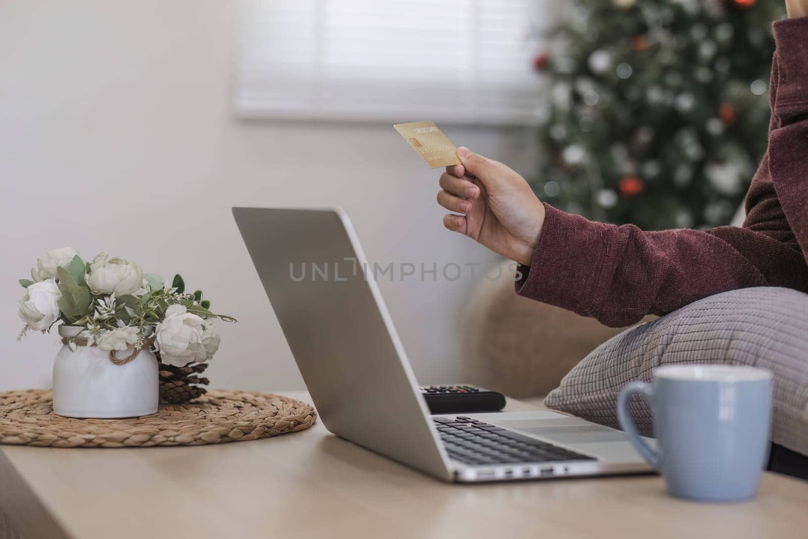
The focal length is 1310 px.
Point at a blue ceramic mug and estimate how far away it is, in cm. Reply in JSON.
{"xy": [706, 429], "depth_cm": 92.8}
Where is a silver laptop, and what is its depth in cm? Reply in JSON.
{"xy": [385, 373], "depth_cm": 100.6}
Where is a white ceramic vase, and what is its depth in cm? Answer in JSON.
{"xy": [103, 382], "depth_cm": 122.9}
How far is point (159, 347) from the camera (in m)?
1.258
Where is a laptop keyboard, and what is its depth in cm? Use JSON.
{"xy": [497, 444], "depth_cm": 108.6}
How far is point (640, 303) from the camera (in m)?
1.298
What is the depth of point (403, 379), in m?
0.978
